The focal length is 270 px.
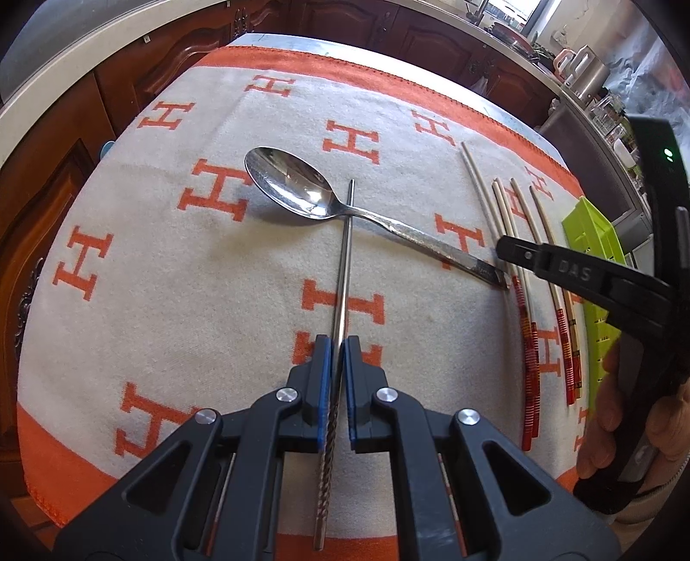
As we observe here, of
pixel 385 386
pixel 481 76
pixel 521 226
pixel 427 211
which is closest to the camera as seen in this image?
pixel 385 386

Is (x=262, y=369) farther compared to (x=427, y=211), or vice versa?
(x=427, y=211)

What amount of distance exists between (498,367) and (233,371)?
159mm

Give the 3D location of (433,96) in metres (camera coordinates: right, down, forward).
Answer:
(0.126, -0.231, 0.279)

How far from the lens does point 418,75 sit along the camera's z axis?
0.313 m

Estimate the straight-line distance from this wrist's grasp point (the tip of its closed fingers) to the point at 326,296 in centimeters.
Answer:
2.4

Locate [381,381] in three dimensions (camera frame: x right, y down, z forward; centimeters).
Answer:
(1.5, 3.9, 8.7)

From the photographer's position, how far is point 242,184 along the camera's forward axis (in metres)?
0.156

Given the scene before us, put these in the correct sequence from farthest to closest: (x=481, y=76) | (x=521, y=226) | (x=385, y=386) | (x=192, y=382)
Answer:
(x=481, y=76), (x=521, y=226), (x=192, y=382), (x=385, y=386)

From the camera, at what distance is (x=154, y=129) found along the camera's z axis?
16.1cm

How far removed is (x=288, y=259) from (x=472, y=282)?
122 millimetres

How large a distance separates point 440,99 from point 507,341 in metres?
0.307

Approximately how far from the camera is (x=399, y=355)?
0.441 ft

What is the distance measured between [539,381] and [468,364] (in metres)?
0.074

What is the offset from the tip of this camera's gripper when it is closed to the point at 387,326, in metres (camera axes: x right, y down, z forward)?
(0.027, -0.005, 0.009)

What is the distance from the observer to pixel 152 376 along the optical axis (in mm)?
100

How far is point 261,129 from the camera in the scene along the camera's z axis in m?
0.181

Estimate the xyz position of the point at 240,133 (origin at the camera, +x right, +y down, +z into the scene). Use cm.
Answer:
(-7.5, -10.7, 17.5)

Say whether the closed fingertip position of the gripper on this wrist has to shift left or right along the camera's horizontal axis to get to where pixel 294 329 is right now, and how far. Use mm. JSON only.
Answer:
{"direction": "left", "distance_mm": 21}

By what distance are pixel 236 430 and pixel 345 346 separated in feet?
0.198

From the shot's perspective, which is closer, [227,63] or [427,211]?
[427,211]

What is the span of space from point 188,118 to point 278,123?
0.082 m

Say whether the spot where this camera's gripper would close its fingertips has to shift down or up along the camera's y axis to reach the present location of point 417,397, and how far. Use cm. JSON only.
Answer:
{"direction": "down", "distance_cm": 3.3}

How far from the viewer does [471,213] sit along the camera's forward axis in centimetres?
19.4

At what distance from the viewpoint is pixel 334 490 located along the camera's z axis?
3.85 inches

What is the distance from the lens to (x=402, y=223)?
168 millimetres

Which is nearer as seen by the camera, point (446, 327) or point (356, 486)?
point (356, 486)
